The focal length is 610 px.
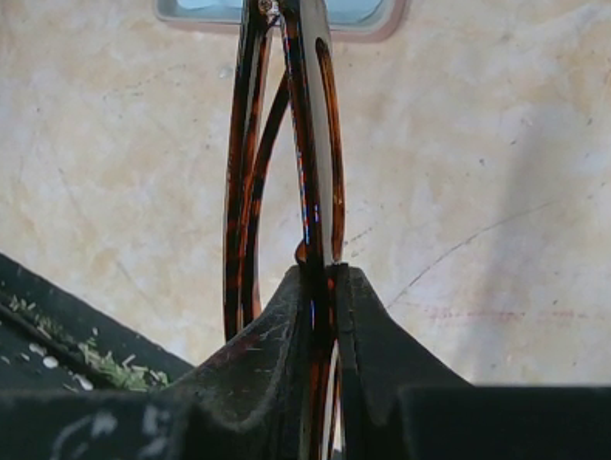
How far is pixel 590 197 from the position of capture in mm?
257

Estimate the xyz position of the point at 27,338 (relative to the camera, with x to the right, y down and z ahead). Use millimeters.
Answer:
(-185, 72, 421)

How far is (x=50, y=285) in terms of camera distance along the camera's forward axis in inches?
16.84

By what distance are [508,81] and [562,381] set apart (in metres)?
0.138

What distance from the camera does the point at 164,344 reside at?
36.2 centimetres

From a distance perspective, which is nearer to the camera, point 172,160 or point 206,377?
point 206,377

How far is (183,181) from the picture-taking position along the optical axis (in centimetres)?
36.7

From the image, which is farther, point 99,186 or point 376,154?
point 99,186

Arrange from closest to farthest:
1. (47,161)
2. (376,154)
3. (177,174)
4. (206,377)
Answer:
1. (206,377)
2. (376,154)
3. (177,174)
4. (47,161)

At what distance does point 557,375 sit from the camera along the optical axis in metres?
0.258

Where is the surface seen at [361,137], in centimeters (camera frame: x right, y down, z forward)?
(2.9, -4.8, 31.3)

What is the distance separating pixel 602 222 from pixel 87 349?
324 millimetres

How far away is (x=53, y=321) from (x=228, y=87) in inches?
8.12

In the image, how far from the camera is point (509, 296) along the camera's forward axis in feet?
0.888

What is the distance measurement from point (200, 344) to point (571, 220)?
20.9 centimetres

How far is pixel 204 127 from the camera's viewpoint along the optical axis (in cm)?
36.3

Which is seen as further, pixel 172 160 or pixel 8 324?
pixel 8 324

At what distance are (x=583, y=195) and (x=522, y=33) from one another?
0.083m

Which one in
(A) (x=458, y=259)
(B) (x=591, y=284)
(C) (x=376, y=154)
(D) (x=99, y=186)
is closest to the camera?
(B) (x=591, y=284)

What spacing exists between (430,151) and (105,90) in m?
0.230

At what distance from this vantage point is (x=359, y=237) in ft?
1.013

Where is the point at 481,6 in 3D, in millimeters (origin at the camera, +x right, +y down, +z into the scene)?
(87, -110, 288)

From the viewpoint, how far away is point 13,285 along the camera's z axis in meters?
0.448
